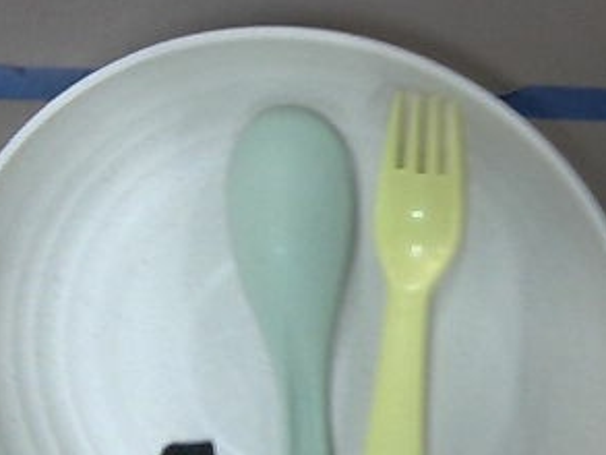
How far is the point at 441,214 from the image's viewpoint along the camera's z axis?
269mm

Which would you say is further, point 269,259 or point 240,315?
point 240,315

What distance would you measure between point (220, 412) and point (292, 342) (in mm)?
38

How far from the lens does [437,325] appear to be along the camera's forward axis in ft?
0.964

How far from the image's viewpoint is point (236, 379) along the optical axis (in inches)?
11.82

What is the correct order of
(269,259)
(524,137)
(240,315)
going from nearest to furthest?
(524,137), (269,259), (240,315)

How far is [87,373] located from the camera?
0.302 m

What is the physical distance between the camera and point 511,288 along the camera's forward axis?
288mm

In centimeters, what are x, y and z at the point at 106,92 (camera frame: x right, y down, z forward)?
(-5.1, -3.6, 26.6)

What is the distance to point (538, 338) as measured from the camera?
0.942 ft

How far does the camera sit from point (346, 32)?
0.929 feet

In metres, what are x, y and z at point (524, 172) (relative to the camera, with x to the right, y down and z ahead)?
(0.062, -0.016, 0.268)

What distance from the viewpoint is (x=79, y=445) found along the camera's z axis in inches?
11.93

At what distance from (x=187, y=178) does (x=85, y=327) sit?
5.5cm

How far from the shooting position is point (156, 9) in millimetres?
289

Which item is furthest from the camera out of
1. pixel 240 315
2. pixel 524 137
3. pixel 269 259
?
pixel 240 315

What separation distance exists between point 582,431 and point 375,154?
4.05 inches

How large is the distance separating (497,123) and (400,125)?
2.7cm

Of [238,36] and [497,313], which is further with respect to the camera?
[497,313]

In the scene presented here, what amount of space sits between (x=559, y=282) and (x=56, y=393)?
0.502 feet

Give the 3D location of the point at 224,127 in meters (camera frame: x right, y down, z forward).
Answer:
(-0.022, -0.029, 0.283)

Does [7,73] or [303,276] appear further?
[7,73]

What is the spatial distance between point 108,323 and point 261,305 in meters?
0.050
